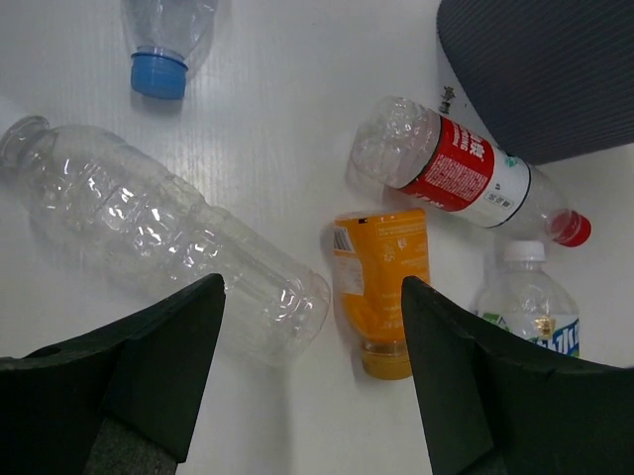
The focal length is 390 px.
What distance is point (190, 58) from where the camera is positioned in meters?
0.27

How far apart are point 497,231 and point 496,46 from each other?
153mm

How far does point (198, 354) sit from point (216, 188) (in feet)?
0.53

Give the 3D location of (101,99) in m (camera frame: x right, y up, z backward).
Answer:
(-0.142, 0.086, -0.244)

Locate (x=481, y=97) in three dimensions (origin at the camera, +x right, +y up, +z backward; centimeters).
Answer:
(14.4, 12.7, -35.7)

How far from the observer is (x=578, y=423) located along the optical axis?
49 millimetres

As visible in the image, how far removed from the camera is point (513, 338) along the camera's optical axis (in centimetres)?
8.7

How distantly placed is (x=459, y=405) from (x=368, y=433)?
23.5 centimetres

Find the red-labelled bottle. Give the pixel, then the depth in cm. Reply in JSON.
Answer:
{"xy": [456, 168], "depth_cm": 27.6}

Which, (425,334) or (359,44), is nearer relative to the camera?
(425,334)

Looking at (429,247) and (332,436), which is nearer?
(332,436)

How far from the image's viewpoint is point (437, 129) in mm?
269

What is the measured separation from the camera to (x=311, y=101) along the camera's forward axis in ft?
0.99

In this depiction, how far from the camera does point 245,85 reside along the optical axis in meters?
0.28

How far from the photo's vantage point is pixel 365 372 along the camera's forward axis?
294 mm

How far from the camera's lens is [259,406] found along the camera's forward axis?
10.27 inches

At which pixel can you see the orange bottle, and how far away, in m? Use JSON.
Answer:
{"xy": [380, 286], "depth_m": 0.248}

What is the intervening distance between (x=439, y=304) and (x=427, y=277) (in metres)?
0.16

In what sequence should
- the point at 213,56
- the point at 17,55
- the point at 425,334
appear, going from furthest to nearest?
1. the point at 213,56
2. the point at 17,55
3. the point at 425,334
